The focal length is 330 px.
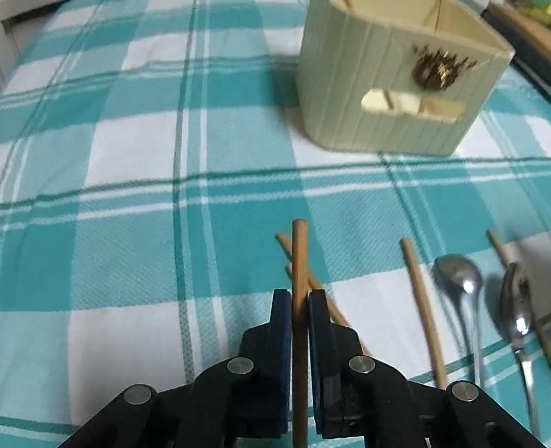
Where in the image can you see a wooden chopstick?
(298, 267)

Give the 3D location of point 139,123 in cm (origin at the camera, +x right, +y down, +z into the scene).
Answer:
(-12.6, -9.1, 27.9)

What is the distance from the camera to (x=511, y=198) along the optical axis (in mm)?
278

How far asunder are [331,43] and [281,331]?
19.8cm

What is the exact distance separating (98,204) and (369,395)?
0.771 ft

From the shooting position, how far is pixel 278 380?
0.231 ft

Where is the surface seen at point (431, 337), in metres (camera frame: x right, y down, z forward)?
(0.103, 0.077, 0.197)

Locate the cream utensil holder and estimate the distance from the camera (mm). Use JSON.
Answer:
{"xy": [399, 89], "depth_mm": 226}

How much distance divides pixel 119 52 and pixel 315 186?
1.005 feet

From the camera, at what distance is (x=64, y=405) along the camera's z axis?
15.4cm

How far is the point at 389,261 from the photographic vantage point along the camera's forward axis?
0.229 meters

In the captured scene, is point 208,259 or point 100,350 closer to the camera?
point 100,350

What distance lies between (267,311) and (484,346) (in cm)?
16.1

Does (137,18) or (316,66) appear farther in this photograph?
(137,18)

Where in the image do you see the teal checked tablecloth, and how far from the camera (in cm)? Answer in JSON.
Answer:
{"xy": [136, 181], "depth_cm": 24.6}

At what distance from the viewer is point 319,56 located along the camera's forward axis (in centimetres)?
22.4

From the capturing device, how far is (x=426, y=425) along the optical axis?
0.060 m

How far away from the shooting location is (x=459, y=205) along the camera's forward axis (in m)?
0.265

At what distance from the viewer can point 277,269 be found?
219 millimetres

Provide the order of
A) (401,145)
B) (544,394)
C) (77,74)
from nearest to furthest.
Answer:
(544,394), (401,145), (77,74)
